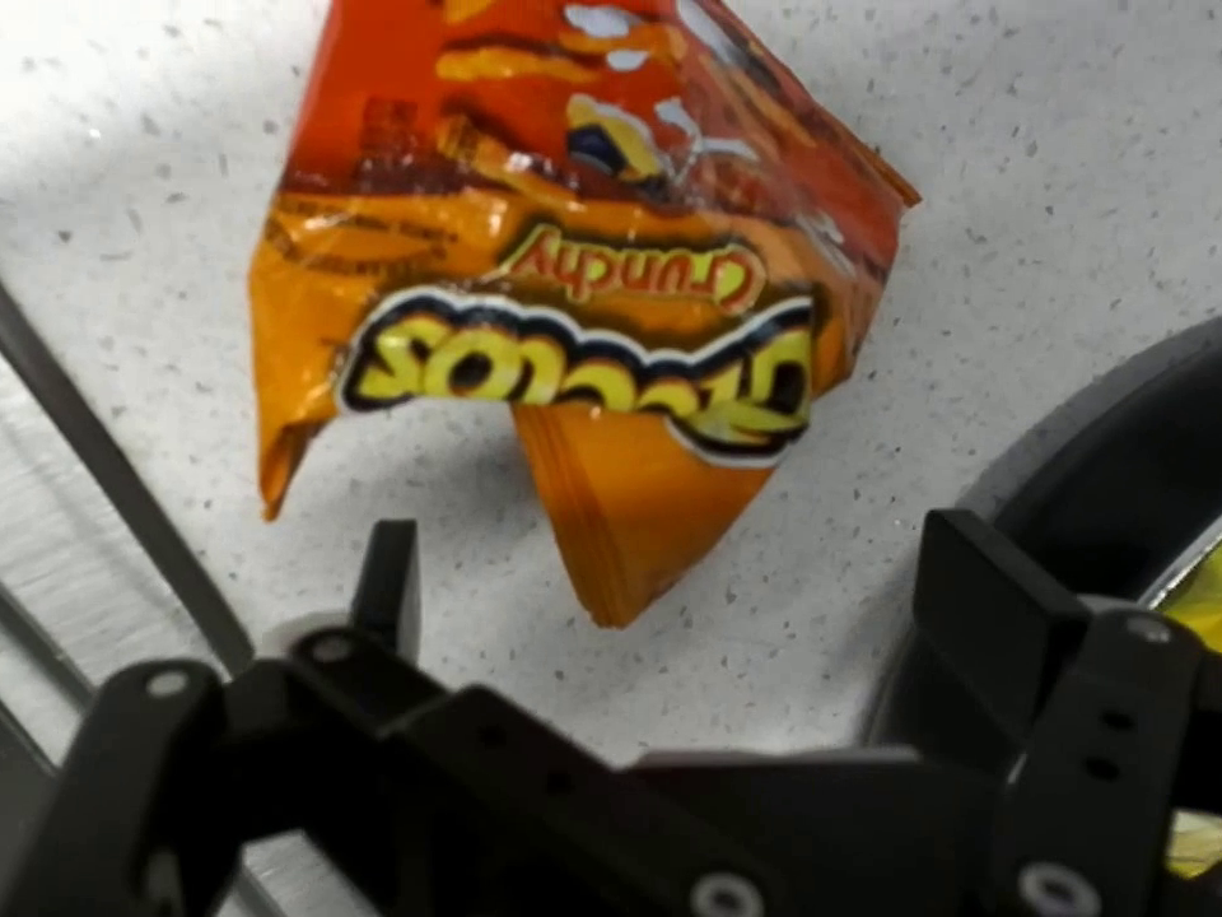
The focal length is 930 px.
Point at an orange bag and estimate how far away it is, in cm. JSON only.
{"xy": [579, 240], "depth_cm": 12.5}
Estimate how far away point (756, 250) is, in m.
0.129
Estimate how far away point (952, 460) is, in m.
0.241
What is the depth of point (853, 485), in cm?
23.4
